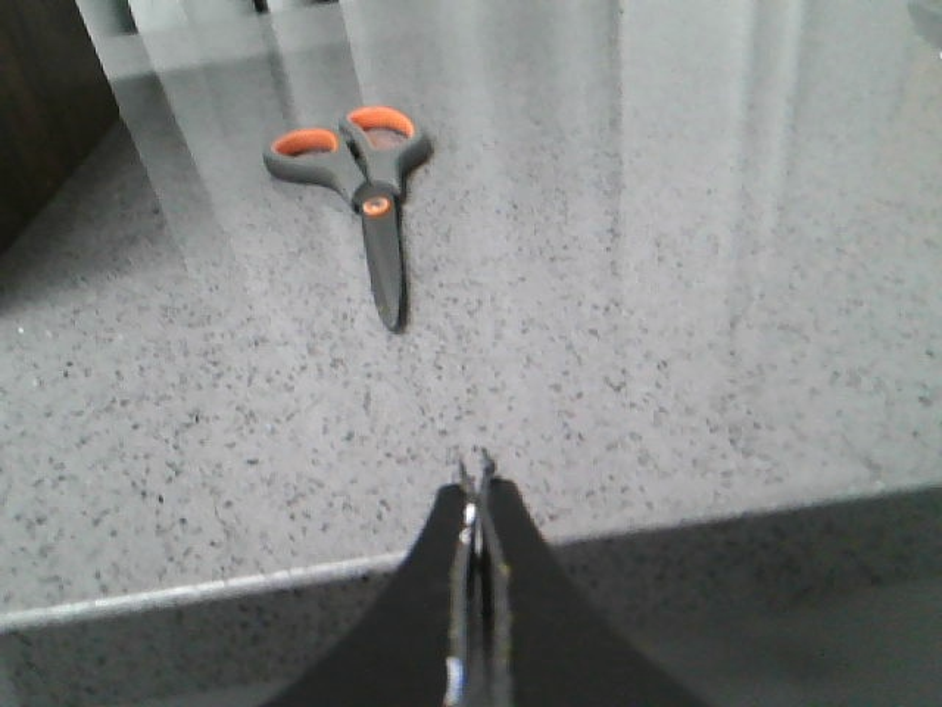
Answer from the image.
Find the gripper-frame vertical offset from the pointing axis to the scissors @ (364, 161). Up: 2.9cm
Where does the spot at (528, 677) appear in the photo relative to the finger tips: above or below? Below
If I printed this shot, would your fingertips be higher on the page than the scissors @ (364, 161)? No
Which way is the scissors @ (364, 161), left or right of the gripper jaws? Left
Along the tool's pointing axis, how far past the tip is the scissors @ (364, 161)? 25.0cm
